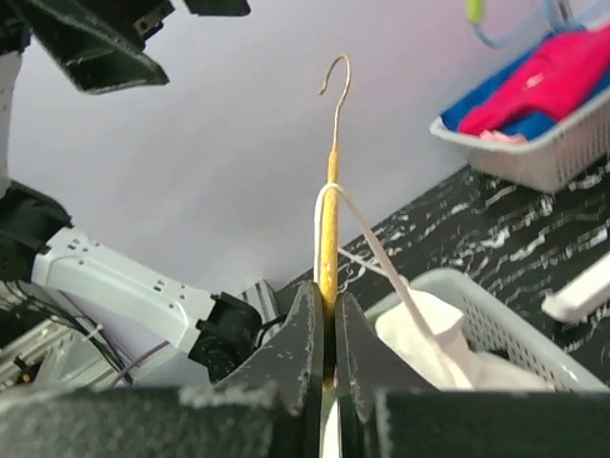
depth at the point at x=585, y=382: 31.3 centimetres.
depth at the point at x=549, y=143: 59.4 centimetres.
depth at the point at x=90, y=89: 33.8 centimetres.
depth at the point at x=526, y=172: 66.3 centimetres.
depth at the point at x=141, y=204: 84.4 centimetres.
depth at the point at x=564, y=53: 72.6 centimetres.
